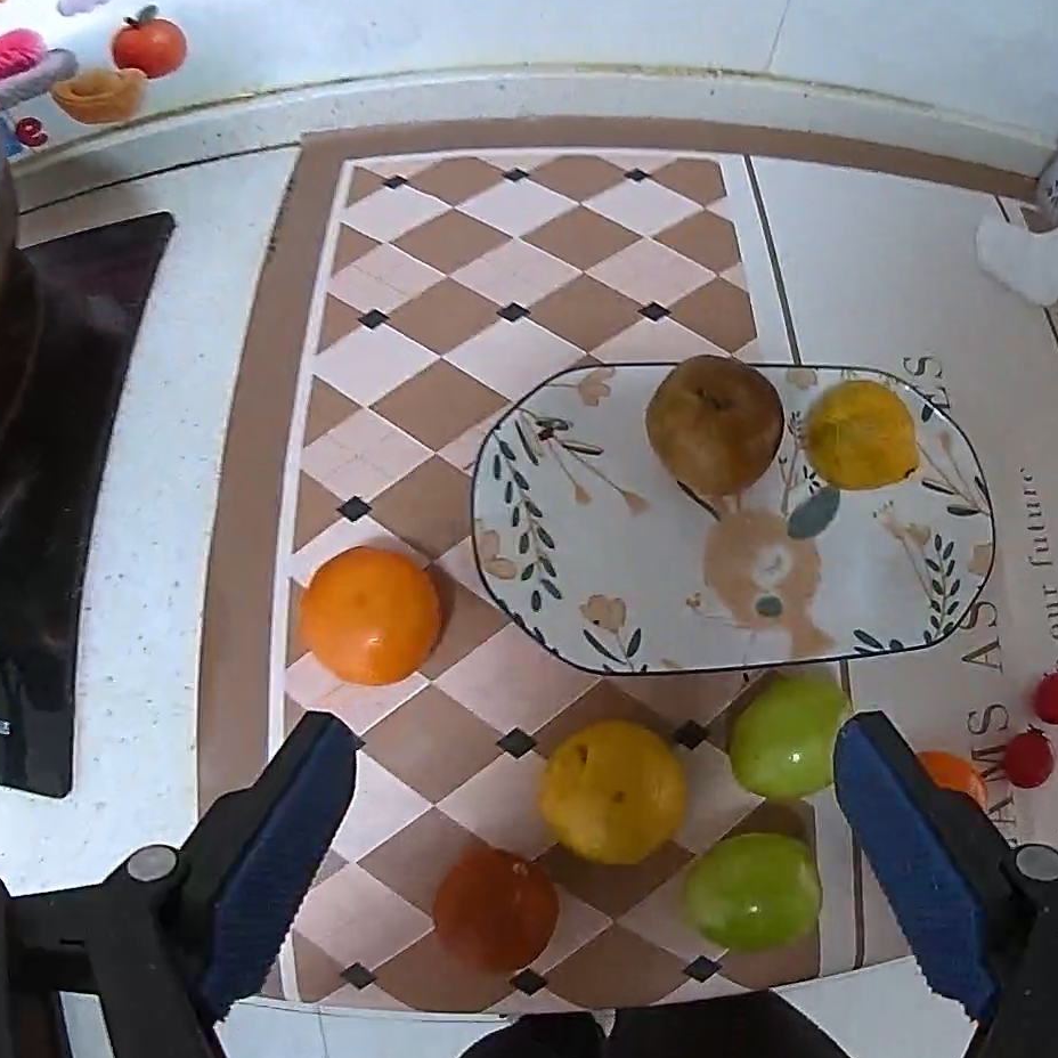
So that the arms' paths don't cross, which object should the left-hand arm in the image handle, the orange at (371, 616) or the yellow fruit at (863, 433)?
the orange
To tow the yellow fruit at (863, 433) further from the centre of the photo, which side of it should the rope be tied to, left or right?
right
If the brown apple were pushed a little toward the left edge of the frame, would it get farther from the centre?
no
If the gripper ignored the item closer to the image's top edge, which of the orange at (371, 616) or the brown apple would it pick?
the orange
